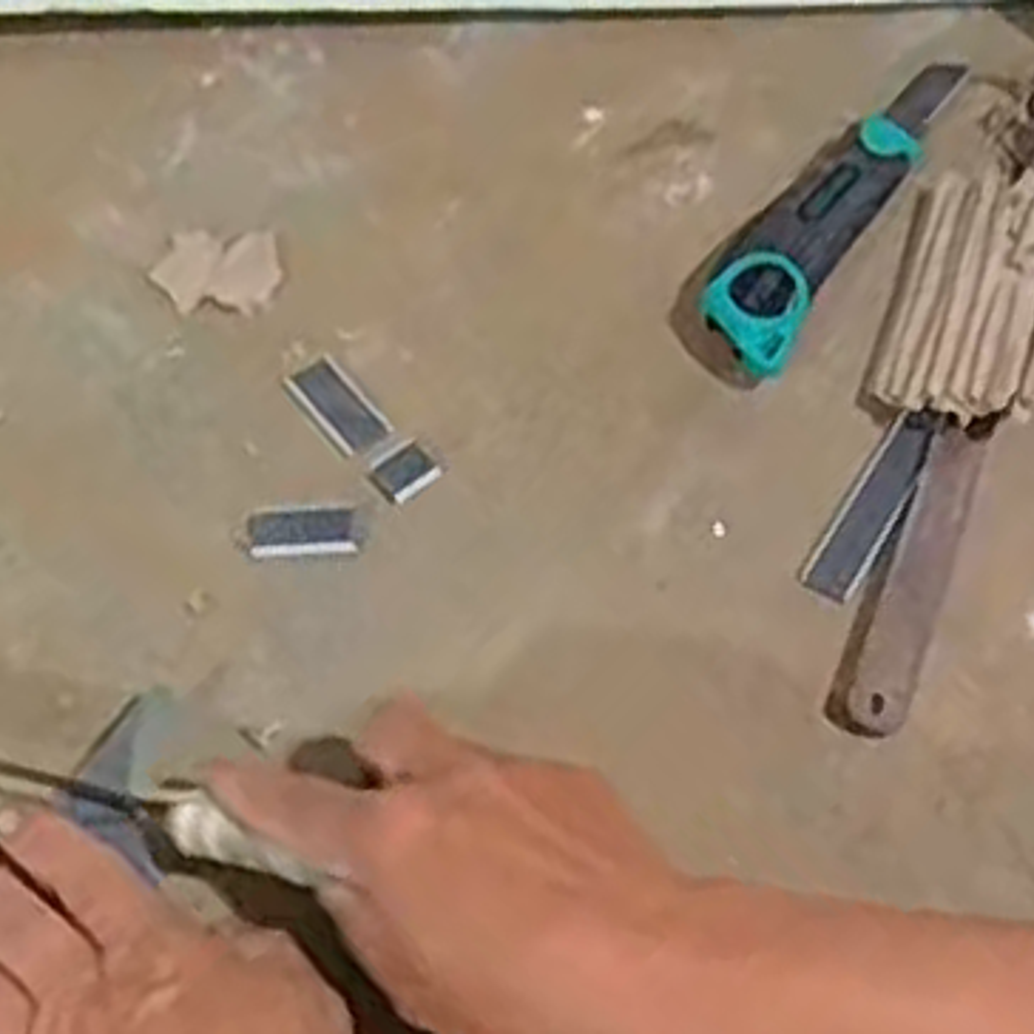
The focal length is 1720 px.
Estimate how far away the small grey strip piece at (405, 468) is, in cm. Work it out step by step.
Edge pixels: (377, 492), (430, 453)
Real size: about 2.2 cm
Size in pixels = sqrt((430 - 377)^2 + (492 - 453)^2) = 66 px
Depth = focal length * real size / size in pixels = 1720 * 2.2 / 66 = 57.3 cm
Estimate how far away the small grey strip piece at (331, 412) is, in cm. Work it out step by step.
Edge pixels: (302, 367), (374, 448)
Real size: about 3.8 cm
Size in pixels = sqrt((374 - 302)^2 + (448 - 367)^2) = 108 px
Depth = focal length * real size / size in pixels = 1720 * 3.8 / 108 = 60.5 cm
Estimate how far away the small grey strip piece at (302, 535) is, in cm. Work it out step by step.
Edge pixels: (244, 534), (361, 529)
Real size: about 3.9 cm
Size in pixels = sqrt((361 - 244)^2 + (534 - 529)^2) = 117 px
Depth = focal length * real size / size in pixels = 1720 * 3.9 / 117 = 57.3 cm
